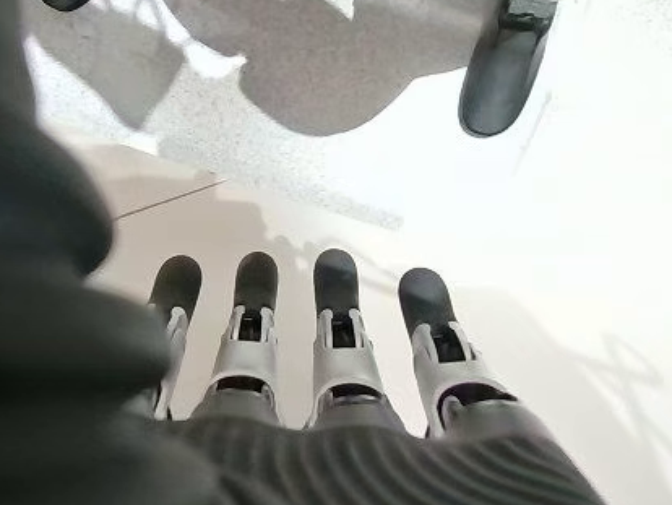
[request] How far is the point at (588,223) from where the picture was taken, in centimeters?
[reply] 55.0 centimeters
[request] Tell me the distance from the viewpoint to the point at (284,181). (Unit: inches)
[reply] 20.9 inches
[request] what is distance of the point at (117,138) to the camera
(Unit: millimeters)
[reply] 519 millimeters
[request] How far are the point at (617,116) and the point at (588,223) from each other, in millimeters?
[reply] 107 millimeters
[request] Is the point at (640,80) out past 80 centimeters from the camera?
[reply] no
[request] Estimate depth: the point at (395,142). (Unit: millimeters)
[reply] 532 millimeters
